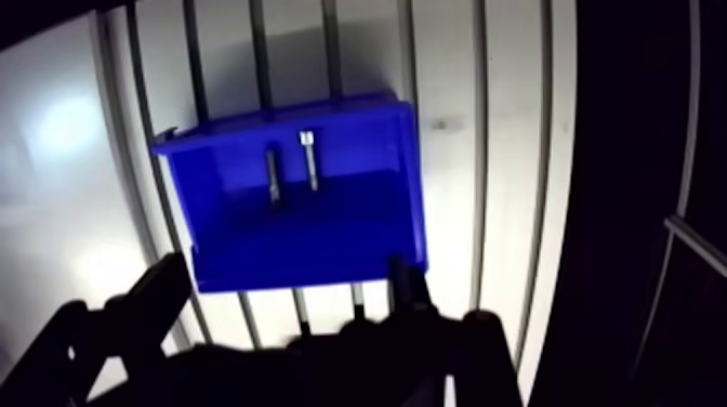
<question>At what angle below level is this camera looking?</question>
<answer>67 deg</answer>
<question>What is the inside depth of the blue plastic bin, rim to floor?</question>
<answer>69 millimeters</answer>
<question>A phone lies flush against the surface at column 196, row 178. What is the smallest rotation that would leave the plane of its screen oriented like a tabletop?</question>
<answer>60 deg</answer>
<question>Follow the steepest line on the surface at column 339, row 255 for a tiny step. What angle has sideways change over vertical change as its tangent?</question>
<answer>18 deg</answer>
